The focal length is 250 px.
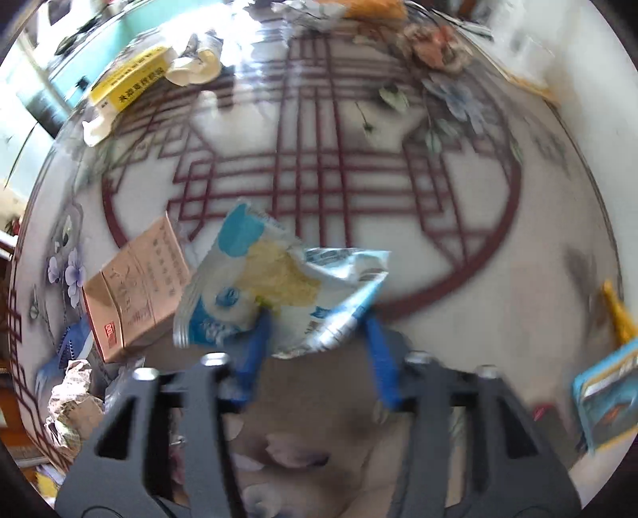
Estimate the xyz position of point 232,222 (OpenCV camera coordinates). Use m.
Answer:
(-0.034, -0.011, 0.093)

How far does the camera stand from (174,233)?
0.12 metres

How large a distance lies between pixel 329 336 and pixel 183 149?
175mm

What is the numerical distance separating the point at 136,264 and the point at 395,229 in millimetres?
156

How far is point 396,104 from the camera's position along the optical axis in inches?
7.00

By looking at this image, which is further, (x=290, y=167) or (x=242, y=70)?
(x=242, y=70)

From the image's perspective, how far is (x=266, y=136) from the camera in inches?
6.48

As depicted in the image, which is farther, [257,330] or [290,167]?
[290,167]

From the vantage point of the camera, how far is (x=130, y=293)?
0.358 ft

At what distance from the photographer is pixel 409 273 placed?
13.4 centimetres

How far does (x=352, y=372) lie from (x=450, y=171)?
5.98 inches

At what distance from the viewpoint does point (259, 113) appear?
0.17 m

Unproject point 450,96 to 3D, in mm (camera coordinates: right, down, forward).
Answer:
(135, -157, 187)

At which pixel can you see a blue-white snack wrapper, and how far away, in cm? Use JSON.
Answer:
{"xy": [275, 287], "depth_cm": 10.1}

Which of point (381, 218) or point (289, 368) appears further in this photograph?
point (381, 218)

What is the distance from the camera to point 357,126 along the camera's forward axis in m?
0.17

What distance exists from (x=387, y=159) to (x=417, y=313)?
104 millimetres

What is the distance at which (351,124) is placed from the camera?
168mm
